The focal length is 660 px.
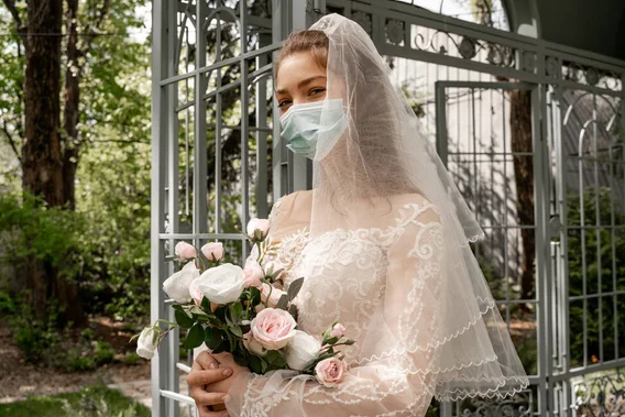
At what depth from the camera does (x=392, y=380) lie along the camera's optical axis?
123 centimetres

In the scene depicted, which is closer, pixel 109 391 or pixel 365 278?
pixel 365 278

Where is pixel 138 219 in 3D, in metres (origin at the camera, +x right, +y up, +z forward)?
(-2.01, -0.13, 7.67)

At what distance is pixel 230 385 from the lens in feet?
4.33

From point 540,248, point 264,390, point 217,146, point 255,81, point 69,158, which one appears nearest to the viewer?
point 264,390

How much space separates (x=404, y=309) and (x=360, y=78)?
50cm

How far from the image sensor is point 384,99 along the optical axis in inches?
57.1

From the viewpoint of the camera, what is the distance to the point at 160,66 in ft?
9.10

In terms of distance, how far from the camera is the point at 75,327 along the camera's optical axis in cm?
806

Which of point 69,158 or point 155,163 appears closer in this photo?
point 155,163

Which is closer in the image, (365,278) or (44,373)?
(365,278)

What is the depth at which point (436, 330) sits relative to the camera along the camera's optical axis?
4.14ft

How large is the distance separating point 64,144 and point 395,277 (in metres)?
7.75

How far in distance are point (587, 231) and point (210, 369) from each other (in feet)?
19.0

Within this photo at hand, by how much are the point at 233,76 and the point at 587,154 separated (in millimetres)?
3480

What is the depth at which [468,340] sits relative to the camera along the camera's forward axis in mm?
1444

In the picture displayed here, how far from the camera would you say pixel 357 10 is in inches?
139

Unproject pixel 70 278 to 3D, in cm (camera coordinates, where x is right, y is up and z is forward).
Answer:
(-275, -80, 757)

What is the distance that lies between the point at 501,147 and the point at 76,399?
18.6ft

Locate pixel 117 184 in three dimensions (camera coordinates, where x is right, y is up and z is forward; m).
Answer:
(-2.32, 0.29, 7.90)

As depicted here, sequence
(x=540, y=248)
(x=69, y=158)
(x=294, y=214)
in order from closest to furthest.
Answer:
(x=294, y=214)
(x=540, y=248)
(x=69, y=158)

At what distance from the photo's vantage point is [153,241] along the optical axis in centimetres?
276

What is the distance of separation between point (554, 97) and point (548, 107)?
0.24 feet
